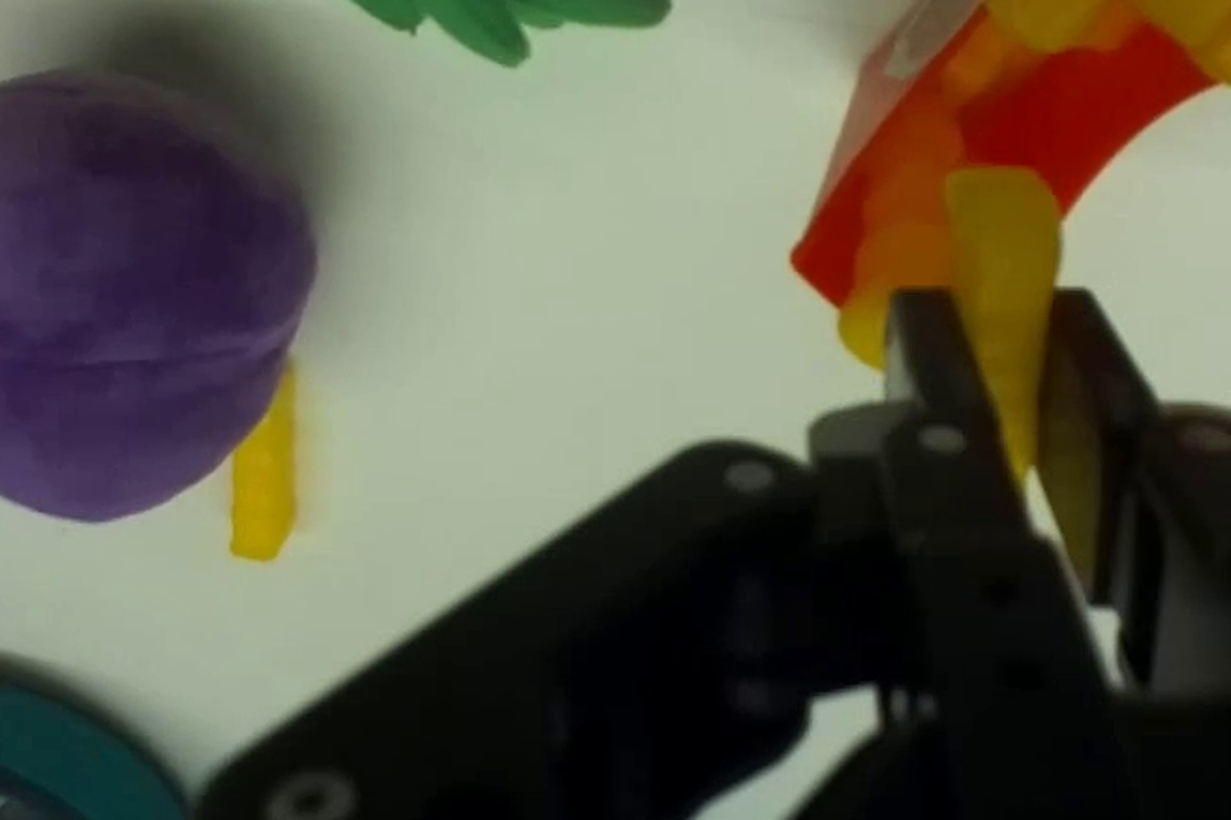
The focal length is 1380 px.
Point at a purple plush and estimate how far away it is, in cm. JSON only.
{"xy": [107, 295], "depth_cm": 22.6}
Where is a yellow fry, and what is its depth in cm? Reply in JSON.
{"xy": [1004, 237], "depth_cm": 16.1}
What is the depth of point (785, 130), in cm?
25.7
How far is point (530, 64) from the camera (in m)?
0.256
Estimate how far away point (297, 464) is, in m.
0.312
